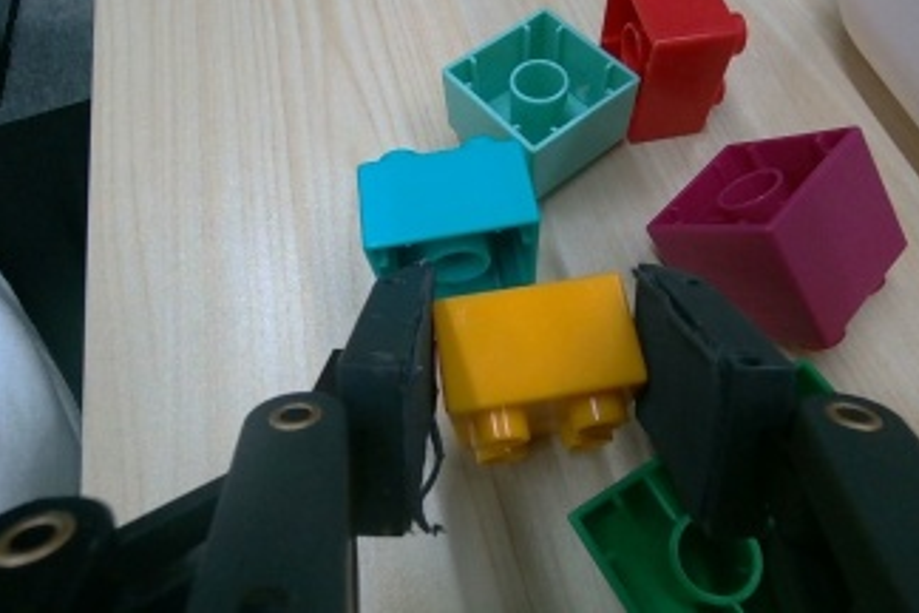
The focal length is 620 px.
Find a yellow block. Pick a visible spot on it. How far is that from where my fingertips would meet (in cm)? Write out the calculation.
Where the fingertips would meet: at (529, 307), depth: about 11.2 cm
Yellow block: at (534, 350), depth: about 8.7 cm
Forward = object depth - fingertip depth = 8.7 - 11.2 = -2.5 cm
Right of the fingertips: about -0.1 cm
Down from the fingertips: about 0.5 cm
Total distance = sqrt(forward^2 + right^2 + down^2) = sqrt((-2.5)^2 + (-0.1)^2 + 0.5^2) = 2.6 cm
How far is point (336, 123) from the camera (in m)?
0.161
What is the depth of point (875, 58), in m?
0.147
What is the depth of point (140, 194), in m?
0.153
